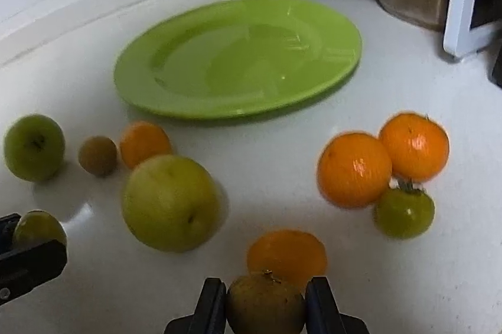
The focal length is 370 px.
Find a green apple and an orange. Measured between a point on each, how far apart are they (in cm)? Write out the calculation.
Green apple: pixel (169, 195), depth ~ 16.1 cm
Orange: pixel (353, 171), depth ~ 17.6 cm
Difference in the image plane ~ 8.7 cm
Depth difference = 17.6 - 16.1 = 1.5 cm
Total distance = sqrt(difference in the image plane**2 + depth difference**2) = sqrt(8.7**2 + 1.5**2) = 8.8 cm
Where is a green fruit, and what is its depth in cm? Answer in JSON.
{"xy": [35, 144], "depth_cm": 21.4}
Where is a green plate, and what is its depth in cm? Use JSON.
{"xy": [245, 56], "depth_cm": 31.1}
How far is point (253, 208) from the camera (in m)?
0.20
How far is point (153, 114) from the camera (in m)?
0.27
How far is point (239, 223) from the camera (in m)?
0.20
